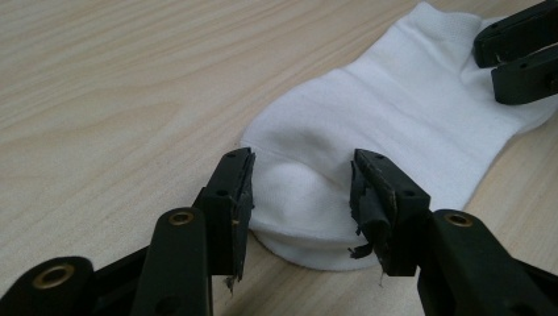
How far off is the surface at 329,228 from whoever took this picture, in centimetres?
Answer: Approximately 9.1cm.
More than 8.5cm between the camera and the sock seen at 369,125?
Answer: Yes.
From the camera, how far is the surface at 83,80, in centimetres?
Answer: Maybe 13.0cm.
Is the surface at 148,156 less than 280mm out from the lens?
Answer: Yes.
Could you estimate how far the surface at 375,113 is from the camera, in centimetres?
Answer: Somewhere near 12.4cm.
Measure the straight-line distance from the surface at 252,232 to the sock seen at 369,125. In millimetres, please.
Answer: Around 63mm.
